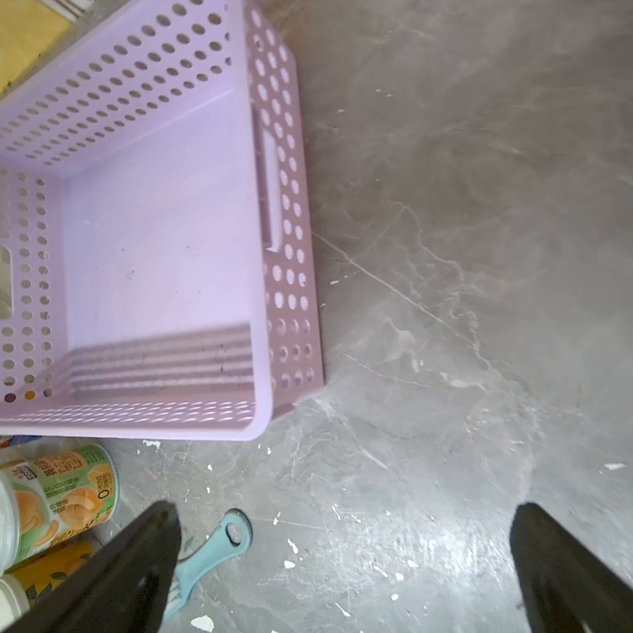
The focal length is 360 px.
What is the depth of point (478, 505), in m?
0.211
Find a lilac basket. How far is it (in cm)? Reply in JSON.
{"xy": [132, 172], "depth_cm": 35.3}
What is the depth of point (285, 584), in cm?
26.8
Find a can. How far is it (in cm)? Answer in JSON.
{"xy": [30, 504], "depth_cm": 29.1}
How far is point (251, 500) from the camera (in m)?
0.282
